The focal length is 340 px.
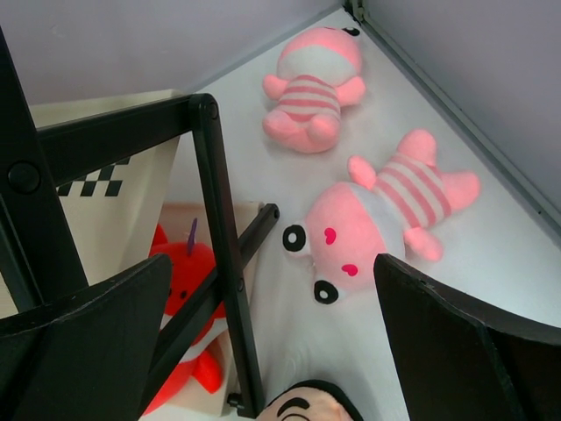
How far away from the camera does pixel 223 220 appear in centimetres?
27.4

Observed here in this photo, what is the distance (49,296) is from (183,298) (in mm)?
189

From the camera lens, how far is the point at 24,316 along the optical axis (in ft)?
0.267

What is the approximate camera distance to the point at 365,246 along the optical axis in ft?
1.043

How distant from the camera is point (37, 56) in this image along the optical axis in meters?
0.465

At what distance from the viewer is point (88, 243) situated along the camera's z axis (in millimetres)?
220

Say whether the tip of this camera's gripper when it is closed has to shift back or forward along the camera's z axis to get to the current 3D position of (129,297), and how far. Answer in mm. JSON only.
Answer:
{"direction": "back", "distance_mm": 43}

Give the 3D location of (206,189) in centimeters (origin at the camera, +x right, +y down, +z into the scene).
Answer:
(-5.7, -1.8, 26.4)

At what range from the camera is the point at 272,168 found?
18.81 inches

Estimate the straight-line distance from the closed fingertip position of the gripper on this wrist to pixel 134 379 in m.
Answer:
0.067

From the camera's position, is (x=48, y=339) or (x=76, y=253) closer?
(x=48, y=339)

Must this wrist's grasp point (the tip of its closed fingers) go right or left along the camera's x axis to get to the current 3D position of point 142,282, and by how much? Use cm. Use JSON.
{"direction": "left", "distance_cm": 4.4}

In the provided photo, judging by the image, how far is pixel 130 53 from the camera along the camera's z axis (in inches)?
20.08

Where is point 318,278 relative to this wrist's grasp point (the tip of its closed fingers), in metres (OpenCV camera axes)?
(0.043, 0.047, 0.209)

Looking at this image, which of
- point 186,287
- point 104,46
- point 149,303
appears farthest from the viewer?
point 104,46

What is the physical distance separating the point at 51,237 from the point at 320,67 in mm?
376

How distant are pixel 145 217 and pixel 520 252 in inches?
14.17

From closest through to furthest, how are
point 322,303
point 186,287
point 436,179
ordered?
1. point 186,287
2. point 436,179
3. point 322,303

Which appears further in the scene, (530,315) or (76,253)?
(530,315)

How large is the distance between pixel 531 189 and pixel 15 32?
2.201 ft

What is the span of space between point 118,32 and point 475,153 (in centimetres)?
50.0

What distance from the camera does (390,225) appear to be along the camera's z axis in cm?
33.1

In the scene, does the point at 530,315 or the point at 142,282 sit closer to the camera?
the point at 142,282

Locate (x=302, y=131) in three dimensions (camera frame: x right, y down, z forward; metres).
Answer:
(0.027, -0.100, 0.417)

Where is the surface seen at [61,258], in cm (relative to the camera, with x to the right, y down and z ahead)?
(-8.9, 1.8, 13.8)

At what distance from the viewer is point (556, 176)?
365mm

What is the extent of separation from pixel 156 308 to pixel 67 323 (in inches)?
2.20
